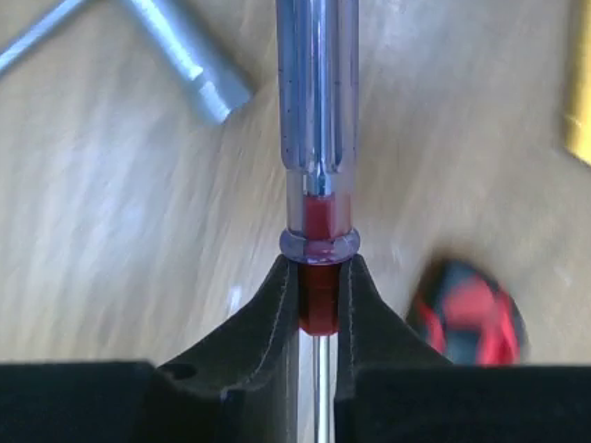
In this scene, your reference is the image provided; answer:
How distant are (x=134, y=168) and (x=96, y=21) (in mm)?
45

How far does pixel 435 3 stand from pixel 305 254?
8.7 centimetres

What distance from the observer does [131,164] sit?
0.578 feet

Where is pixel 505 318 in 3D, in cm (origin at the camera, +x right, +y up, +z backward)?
(6.9, -3.2, -17.5)

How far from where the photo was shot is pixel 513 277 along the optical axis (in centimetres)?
18.8

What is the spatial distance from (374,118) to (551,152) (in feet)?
0.197

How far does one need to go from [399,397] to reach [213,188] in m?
0.151

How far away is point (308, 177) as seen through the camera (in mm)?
125

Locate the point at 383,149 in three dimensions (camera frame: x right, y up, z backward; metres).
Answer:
(0.028, 0.023, -0.173)

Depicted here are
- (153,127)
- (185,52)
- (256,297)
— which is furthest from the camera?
(153,127)

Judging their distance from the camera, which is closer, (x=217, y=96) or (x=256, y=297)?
(x=256, y=297)

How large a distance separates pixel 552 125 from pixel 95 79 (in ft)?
0.471

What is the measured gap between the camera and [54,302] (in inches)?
7.62

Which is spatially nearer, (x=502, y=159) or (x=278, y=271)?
(x=278, y=271)

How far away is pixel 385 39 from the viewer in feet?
0.527

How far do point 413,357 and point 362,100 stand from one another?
105mm

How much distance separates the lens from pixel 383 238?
0.183 metres

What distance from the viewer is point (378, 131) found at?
171mm

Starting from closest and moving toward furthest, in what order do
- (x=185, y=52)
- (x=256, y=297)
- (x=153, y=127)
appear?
(x=256, y=297) → (x=185, y=52) → (x=153, y=127)

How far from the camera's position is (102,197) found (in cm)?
18.0

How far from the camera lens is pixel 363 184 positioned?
17.7 cm

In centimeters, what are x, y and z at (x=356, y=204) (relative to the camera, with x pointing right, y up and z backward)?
(2.0, 0.6, -17.9)
